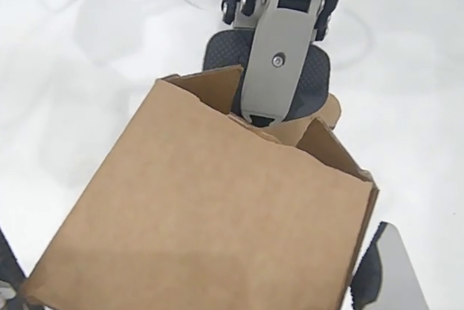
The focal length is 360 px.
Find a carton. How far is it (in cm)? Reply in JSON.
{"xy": [218, 212], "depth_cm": 10.3}
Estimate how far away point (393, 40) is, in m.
0.262
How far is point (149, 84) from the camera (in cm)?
21.4
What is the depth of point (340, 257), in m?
0.108
